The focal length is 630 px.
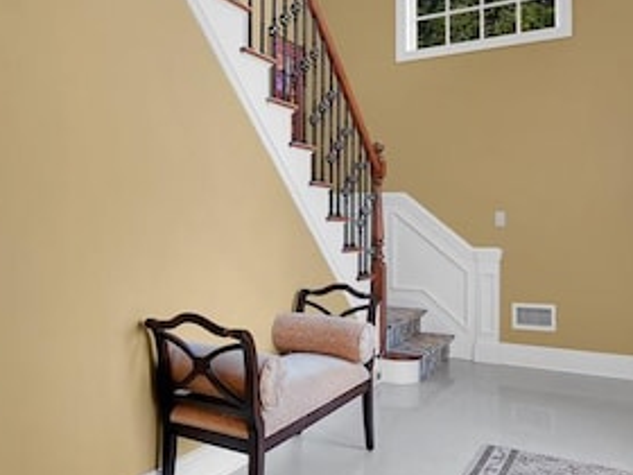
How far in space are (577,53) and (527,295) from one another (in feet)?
6.32

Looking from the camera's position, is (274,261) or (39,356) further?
(274,261)

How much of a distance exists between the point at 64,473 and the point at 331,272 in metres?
2.32

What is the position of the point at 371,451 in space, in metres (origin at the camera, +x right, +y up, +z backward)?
(0.26, -1.10, -3.41)

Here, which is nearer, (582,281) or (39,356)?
(39,356)

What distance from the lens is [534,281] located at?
5.36m

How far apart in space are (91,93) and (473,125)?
155 inches

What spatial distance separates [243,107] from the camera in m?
3.20

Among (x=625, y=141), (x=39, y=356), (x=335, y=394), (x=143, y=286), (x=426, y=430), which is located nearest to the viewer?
(x=39, y=356)

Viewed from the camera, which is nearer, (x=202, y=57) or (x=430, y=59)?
(x=202, y=57)

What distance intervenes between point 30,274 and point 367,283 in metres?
2.97

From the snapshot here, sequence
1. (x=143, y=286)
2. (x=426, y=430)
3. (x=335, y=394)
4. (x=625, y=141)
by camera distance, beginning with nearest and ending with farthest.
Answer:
1. (x=143, y=286)
2. (x=335, y=394)
3. (x=426, y=430)
4. (x=625, y=141)

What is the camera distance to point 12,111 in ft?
6.36

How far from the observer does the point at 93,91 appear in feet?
7.43

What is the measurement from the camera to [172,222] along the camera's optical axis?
271 centimetres

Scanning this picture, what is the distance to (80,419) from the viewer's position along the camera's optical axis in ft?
7.29

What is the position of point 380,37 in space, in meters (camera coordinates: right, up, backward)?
(0.56, 1.87, -5.95)

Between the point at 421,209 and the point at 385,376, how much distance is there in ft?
5.46

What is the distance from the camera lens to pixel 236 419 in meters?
2.47

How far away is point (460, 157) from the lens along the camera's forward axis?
5593 mm

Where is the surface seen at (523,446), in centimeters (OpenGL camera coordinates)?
(105, -110, -360)

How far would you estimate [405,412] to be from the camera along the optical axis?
4.07m

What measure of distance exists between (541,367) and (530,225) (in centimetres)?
112
